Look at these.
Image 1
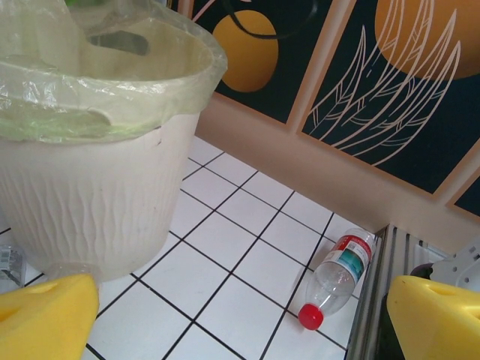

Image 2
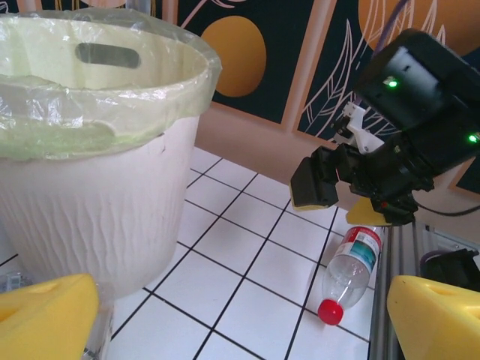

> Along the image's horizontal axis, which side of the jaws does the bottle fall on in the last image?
right
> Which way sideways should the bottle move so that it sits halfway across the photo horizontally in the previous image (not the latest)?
left
